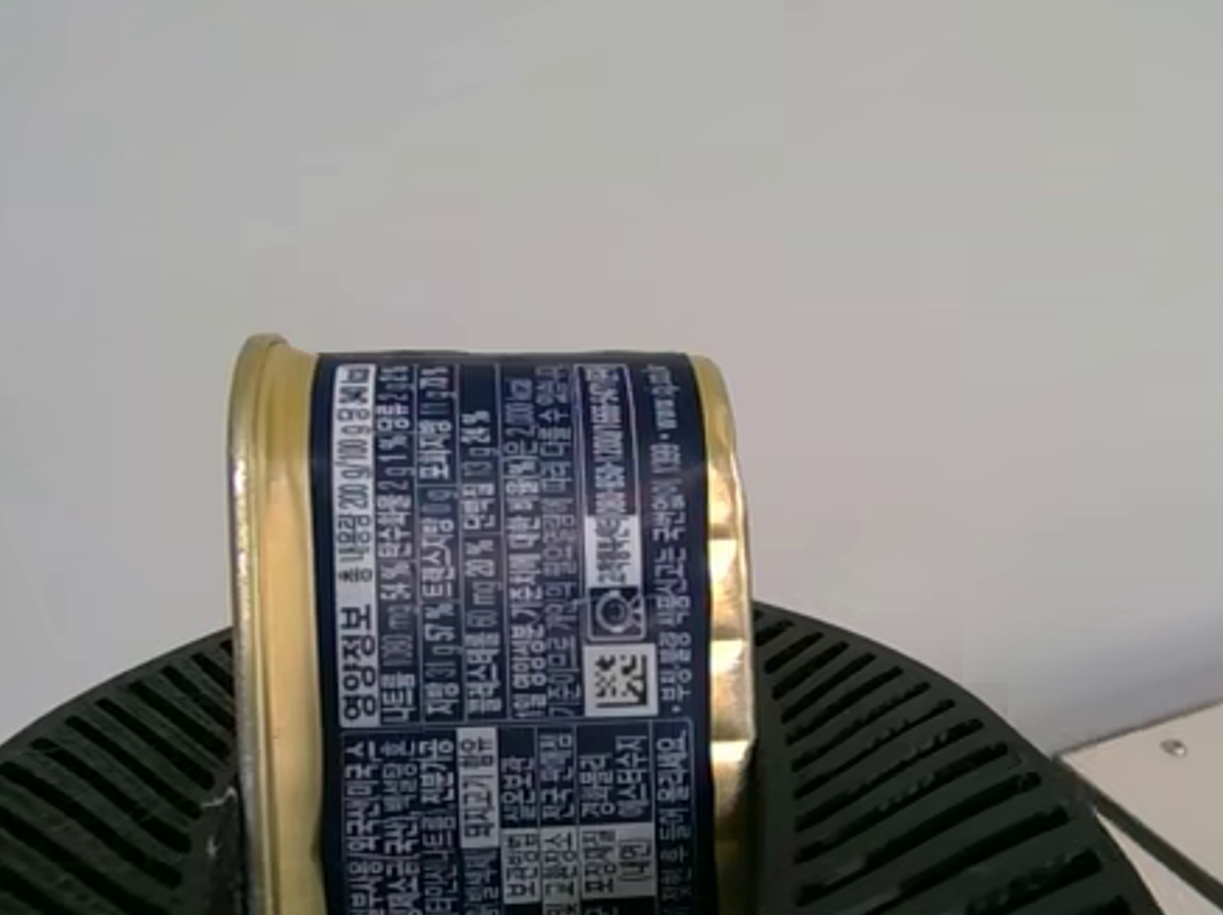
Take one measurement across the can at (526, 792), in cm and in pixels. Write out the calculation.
Real size ≈ 4.5 cm
Opposite edges: (246, 802), (741, 786)
Size in pixels = √((741 − 246)² + (802 − 786)²) = 495 px
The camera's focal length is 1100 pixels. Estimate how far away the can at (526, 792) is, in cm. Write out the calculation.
Distance from the camera = focal length × real size ÷ size in pixels = 1100 × 4.5 ÷ 495 = 10.0 cm
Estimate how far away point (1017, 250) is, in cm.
46.6
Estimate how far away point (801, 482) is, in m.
0.48
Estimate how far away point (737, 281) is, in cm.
41.1
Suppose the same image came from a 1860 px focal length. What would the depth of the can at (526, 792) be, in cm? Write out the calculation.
Distance from the camera = focal length × real size ÷ size in pixels = 1860 × 4.5 ÷ 495 = 16.9 cm
